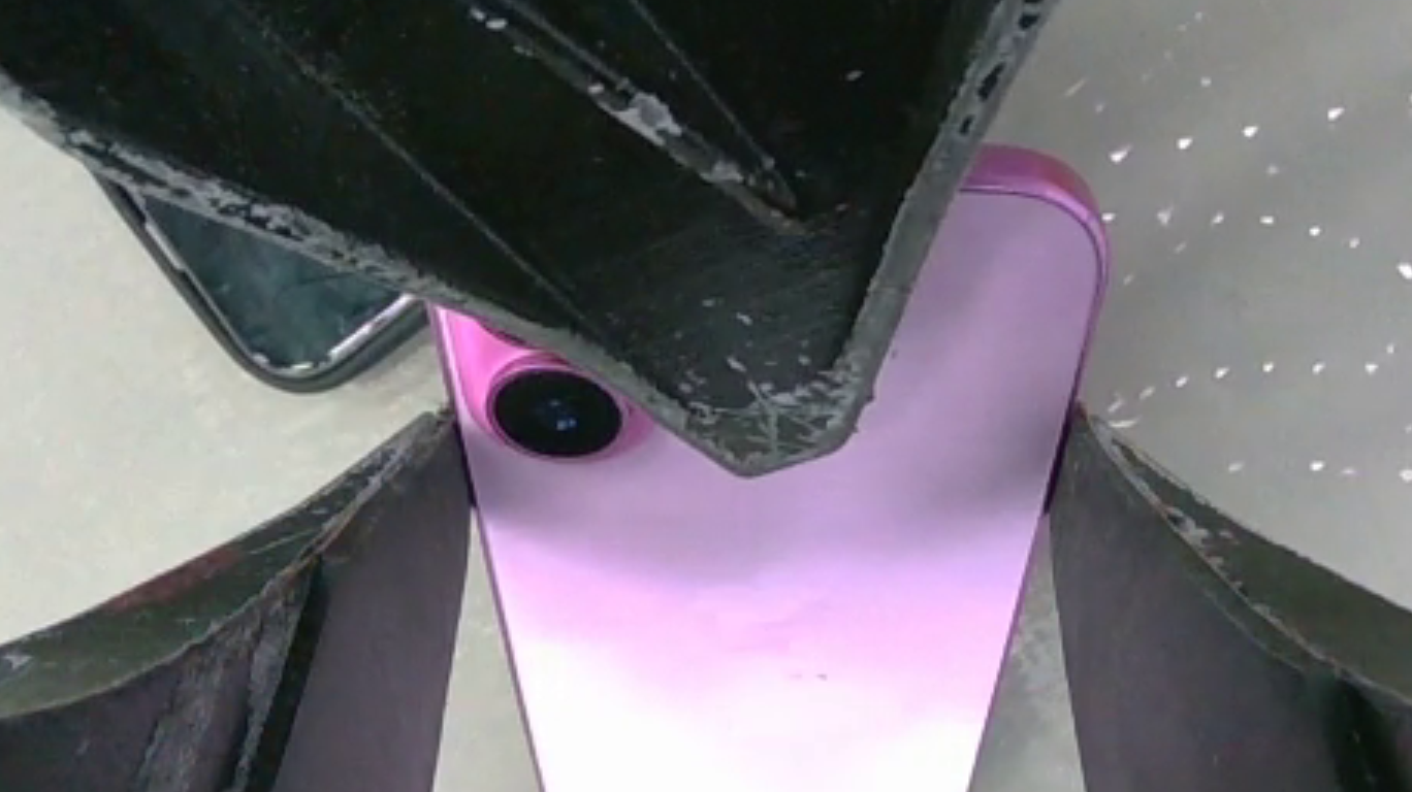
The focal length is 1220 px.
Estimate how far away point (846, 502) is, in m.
0.145
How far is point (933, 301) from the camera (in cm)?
12.7
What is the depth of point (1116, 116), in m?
0.214
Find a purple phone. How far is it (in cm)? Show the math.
Location: (775, 679)
Endpoints: (499, 604), (1052, 479)
Span in the image = √((1052 - 499)² + (604 - 479)²) = 567 px
Actual span ≈ 7.2 cm
Depth = focal length · actual span / span in the image = 1220 · 7.2 / 567 = 15.5 cm
